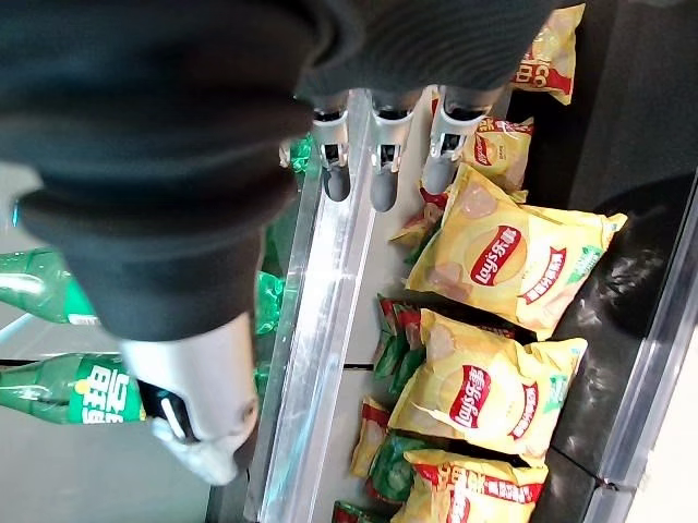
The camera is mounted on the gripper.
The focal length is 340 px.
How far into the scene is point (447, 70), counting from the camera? 7.7 centimeters
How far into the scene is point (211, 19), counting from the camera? 4.1 centimeters
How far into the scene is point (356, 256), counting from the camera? 24.6 centimeters
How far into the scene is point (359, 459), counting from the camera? 49.9 centimeters
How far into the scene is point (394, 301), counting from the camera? 47.8 centimeters
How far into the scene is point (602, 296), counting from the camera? 42.6 centimeters
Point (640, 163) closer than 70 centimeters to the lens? yes
